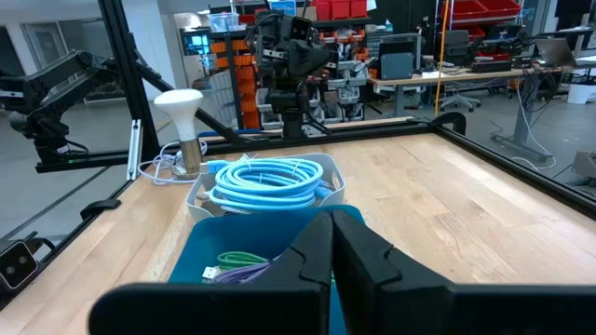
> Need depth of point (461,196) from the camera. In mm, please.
478
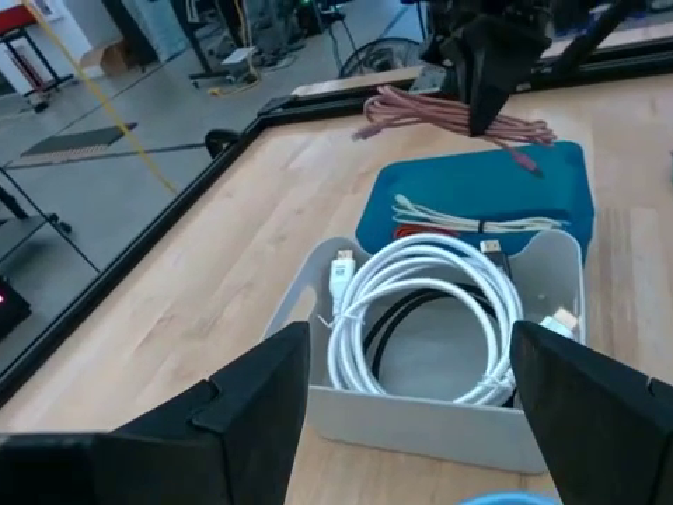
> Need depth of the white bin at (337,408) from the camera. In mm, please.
276
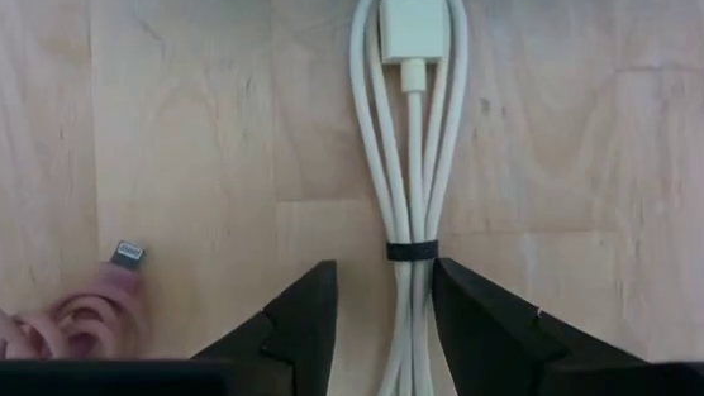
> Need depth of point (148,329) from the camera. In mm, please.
104
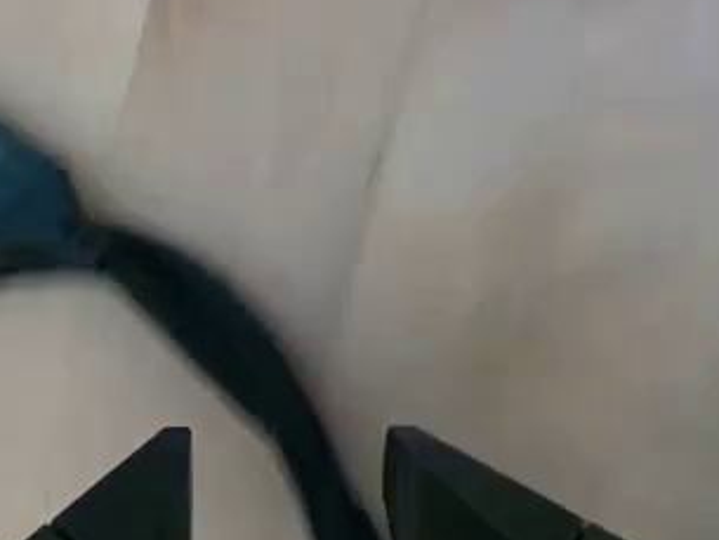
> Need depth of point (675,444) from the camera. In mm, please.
121
